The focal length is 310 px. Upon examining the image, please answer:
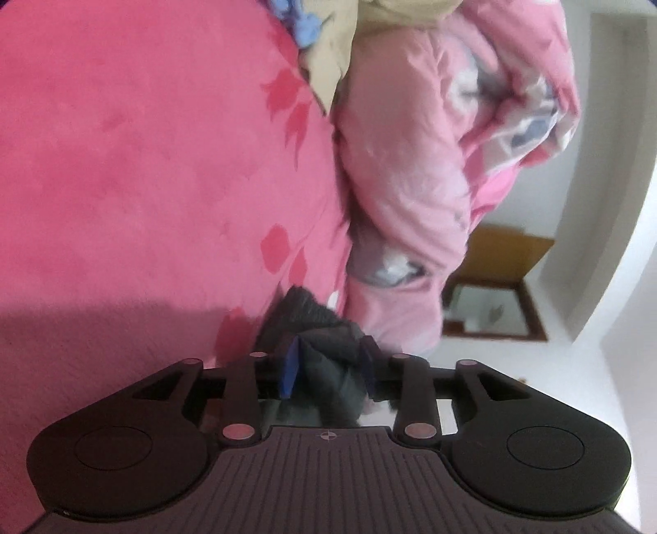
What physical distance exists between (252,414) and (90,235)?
0.066 metres

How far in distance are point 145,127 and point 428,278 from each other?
59.9 cm

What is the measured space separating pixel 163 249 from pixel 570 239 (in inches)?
126.55

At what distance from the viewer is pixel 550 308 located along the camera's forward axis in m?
2.356

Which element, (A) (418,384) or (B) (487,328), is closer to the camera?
(A) (418,384)

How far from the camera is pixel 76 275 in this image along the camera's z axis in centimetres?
6.1

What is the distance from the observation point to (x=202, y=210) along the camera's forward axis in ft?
0.410

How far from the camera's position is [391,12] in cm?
28.3

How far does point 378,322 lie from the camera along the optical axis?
0.591m

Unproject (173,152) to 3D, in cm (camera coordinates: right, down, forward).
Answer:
(-5.9, -4.2, 9.8)

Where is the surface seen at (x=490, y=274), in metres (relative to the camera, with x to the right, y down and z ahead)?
(1.688, 0.126, 2.802)

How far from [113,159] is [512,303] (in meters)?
3.305

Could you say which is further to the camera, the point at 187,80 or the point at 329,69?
the point at 329,69

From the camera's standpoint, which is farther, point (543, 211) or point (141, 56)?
point (543, 211)

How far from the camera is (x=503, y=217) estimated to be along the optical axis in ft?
7.843

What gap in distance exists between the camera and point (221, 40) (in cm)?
11.0

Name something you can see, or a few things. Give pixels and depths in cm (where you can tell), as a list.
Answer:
- dark grey garment (311, 324)
- rumpled pale pink quilt (403, 164): 38.5 cm
- pink bed cover (143, 164): 8.4 cm
- beige garment (340, 54): 29.1 cm

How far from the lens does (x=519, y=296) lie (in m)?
2.676
